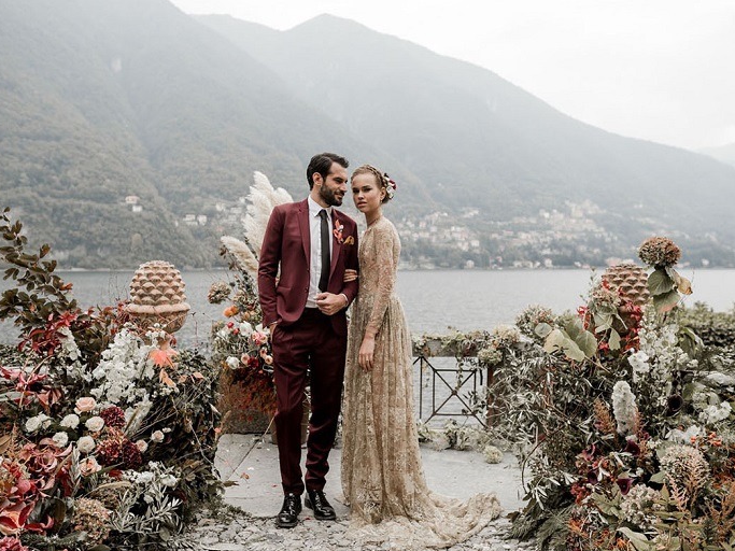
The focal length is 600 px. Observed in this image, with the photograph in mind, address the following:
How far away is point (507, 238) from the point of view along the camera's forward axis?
218ft

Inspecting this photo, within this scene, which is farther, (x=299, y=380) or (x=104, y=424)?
(x=299, y=380)

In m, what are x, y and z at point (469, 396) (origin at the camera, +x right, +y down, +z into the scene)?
(0.95, 1.13, 5.58)

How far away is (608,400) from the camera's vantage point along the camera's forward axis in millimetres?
3120

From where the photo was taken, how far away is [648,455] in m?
2.81

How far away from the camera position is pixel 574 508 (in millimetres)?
2920

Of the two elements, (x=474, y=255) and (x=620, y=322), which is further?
(x=474, y=255)

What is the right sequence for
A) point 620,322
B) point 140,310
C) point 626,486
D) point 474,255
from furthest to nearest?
point 474,255 > point 140,310 > point 620,322 > point 626,486

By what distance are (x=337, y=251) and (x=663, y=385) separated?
73.3 inches

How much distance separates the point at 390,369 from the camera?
3546mm

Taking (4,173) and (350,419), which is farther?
(4,173)

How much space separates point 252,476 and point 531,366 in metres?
2.20

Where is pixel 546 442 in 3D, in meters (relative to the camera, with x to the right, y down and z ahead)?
(0.95, 0.89, 3.20)

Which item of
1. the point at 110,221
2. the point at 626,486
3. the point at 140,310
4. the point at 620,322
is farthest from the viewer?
the point at 110,221

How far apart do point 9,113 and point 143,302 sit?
61.9 meters

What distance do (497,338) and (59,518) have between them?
3.99 m

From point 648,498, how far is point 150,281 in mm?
3905

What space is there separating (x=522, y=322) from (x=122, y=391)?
4537mm

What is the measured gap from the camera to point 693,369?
303 centimetres

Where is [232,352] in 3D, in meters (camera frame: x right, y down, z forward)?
(-1.14, 0.65, 4.99)

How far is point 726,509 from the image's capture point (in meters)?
2.38

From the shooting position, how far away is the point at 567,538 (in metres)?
2.90

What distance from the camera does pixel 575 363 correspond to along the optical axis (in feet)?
10.4
